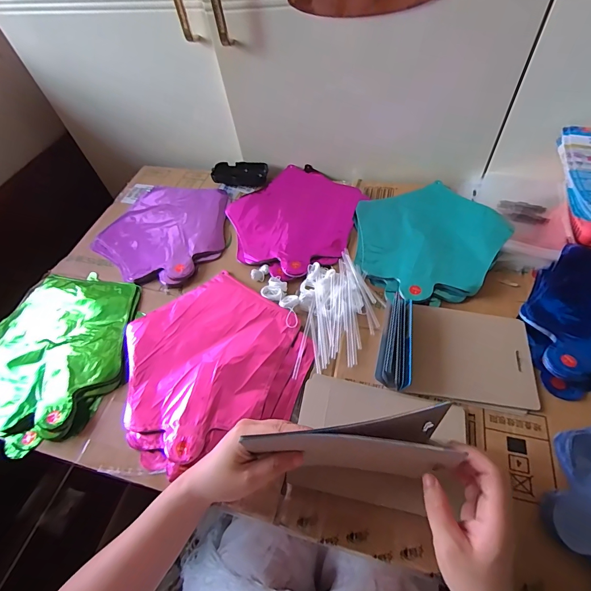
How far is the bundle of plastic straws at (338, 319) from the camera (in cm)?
46.5
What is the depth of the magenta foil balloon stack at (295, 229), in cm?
60.3
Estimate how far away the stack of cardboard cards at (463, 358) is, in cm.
41.6
